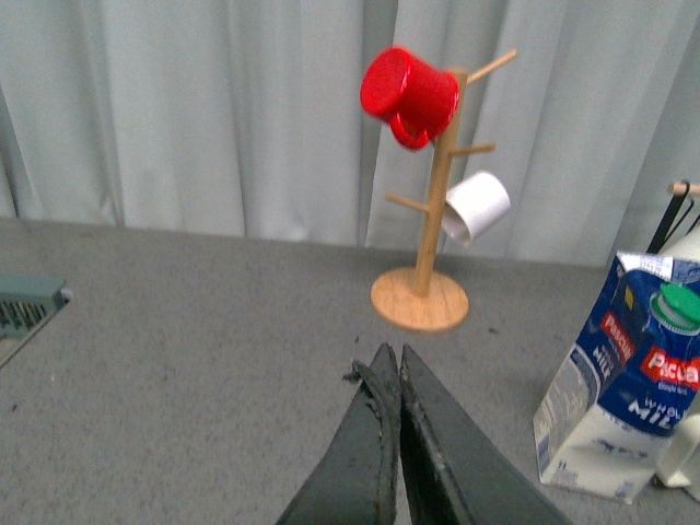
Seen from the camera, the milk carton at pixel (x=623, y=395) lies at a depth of 30.1 centimetres.
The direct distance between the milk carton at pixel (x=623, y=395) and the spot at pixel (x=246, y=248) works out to 54.0 centimetres.
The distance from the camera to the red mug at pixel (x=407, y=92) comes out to 39.0 centimetres.
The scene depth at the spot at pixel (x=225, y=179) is 67.3 centimetres.
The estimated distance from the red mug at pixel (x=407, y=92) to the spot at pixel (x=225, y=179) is 37.4 centimetres.
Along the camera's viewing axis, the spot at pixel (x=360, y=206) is 69.3 centimetres out.
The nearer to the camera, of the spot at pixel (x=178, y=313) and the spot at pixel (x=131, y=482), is the spot at pixel (x=131, y=482).
